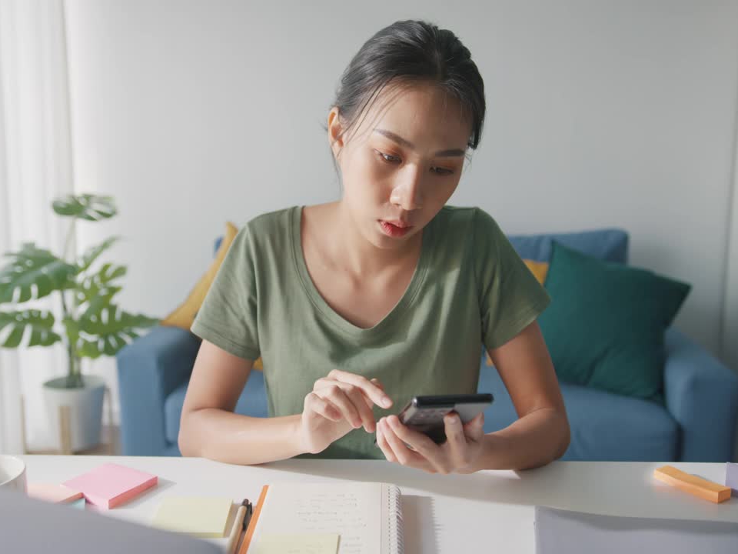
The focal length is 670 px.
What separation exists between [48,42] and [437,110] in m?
2.28

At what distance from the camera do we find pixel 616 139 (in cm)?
278

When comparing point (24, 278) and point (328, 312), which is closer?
point (328, 312)

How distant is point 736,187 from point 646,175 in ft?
1.08

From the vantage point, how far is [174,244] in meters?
2.86

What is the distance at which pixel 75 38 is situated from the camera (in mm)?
2754

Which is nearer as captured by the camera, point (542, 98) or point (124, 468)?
point (124, 468)

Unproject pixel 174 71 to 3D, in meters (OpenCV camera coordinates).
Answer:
(-0.82, -0.87, 2.78)

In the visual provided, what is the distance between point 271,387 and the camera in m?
1.11

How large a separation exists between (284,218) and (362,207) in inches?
8.1

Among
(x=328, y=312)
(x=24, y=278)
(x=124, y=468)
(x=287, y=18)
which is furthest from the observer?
(x=287, y=18)

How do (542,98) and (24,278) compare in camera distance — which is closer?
(24,278)

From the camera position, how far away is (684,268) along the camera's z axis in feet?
9.29

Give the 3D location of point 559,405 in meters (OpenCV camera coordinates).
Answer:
(0.29, 0.20, 1.04)

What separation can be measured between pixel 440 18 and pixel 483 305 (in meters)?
1.97

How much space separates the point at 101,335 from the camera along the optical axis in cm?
228

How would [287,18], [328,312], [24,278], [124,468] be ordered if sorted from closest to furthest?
[124,468] → [328,312] → [24,278] → [287,18]

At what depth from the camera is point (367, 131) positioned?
3.09 ft

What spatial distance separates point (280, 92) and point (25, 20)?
101 cm

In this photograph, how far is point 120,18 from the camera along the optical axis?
2751 mm

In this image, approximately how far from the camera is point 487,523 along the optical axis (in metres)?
0.74

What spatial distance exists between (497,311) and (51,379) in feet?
6.32

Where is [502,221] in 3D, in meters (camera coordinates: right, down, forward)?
(0.55, -0.23, 2.85)
